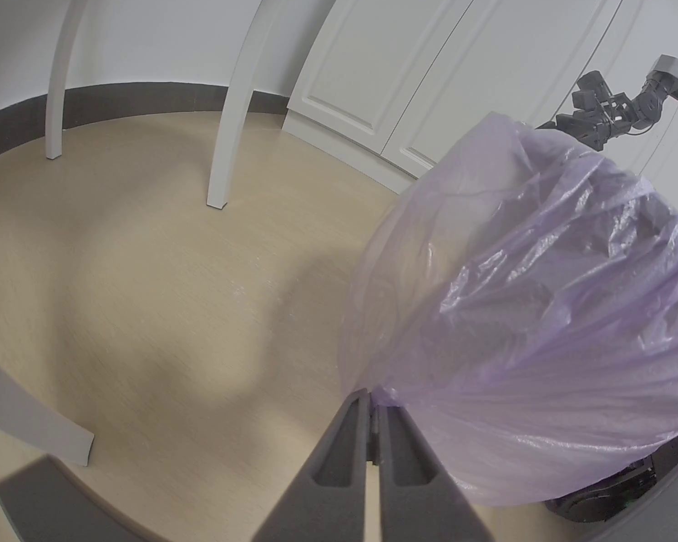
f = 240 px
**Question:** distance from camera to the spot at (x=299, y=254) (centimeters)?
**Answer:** 33.5

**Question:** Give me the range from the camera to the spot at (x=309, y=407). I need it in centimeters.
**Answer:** 18.8

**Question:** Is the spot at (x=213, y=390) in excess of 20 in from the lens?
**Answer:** no

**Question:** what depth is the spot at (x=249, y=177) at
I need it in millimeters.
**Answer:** 446

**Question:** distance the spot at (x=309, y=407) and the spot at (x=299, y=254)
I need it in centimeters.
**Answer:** 20.6

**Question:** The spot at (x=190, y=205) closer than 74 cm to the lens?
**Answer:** yes

